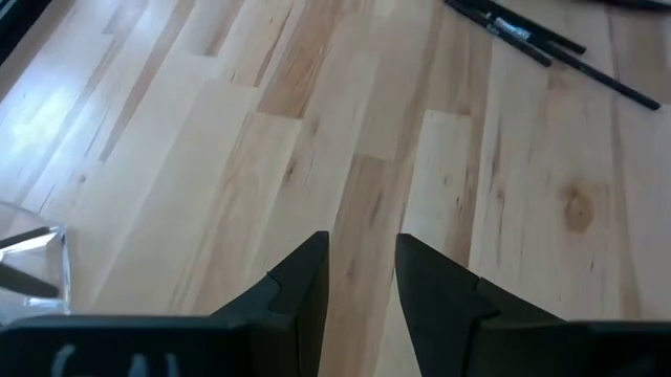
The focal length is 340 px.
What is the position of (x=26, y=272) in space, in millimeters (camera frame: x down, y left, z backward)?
(51, 197, -213)

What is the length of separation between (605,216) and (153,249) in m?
0.295

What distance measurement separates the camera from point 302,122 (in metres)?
0.256

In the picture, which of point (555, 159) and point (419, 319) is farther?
point (555, 159)

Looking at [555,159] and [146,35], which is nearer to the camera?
[555,159]

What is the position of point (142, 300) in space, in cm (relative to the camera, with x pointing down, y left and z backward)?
(6.8, 12.2, -21.0)

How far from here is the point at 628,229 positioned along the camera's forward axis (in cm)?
21.3

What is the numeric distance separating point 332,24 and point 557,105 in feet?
0.626

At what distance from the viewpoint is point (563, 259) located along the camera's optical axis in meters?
0.208

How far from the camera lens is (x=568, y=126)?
0.244 m

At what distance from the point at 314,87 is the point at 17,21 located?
0.916 feet

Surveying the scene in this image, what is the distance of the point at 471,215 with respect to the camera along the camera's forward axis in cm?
22.2

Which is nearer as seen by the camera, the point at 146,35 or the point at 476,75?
the point at 476,75

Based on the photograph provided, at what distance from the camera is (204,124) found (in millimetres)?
259

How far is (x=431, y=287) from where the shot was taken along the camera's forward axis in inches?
3.04

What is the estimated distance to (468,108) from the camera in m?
0.254

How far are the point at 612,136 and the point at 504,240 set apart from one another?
116mm
